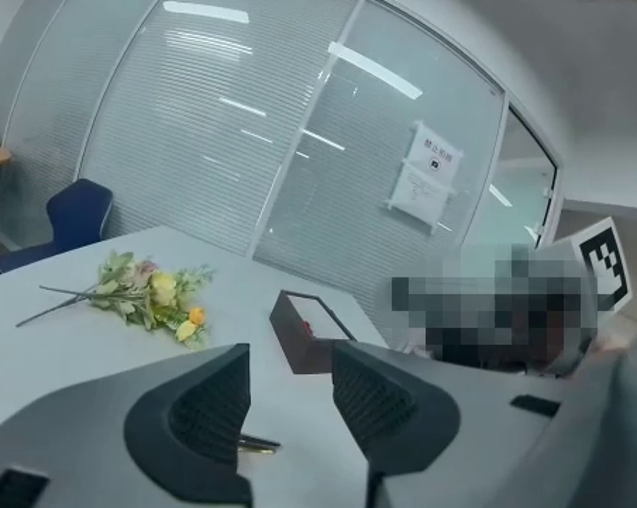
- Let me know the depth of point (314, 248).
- About 102.5 cm.
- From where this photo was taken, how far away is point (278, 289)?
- About 78.7 cm.
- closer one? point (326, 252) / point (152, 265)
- Point (152, 265).
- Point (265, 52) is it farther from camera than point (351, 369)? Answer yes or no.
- Yes.
